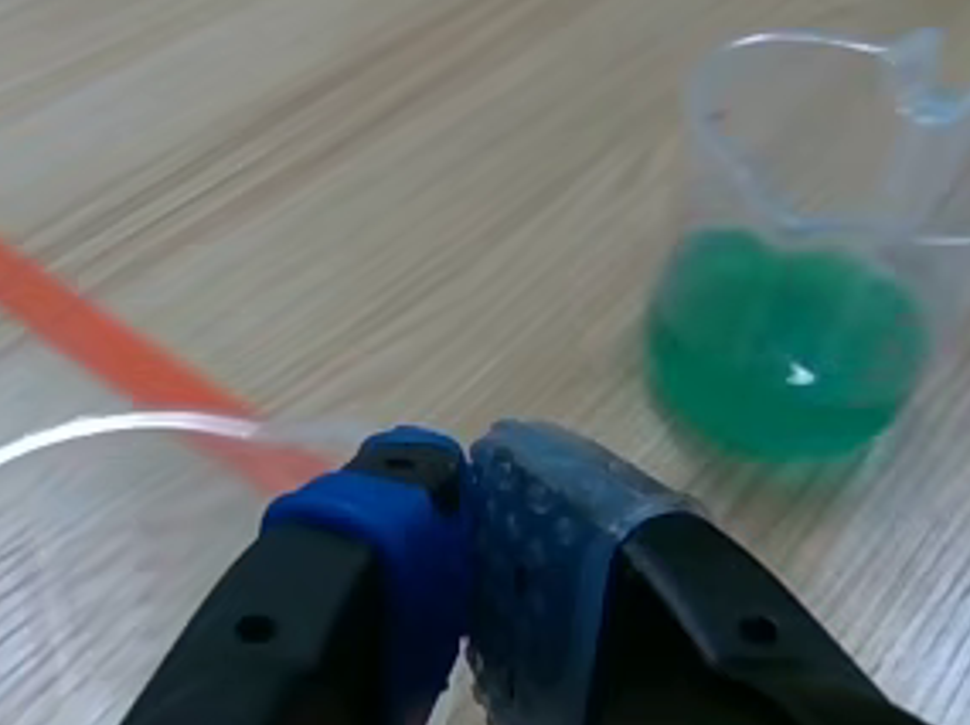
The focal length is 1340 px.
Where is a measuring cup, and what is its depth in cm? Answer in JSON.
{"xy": [784, 304], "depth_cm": 33.0}
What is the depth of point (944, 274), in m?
0.320
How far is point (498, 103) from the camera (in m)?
0.487
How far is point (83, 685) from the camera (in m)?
0.284
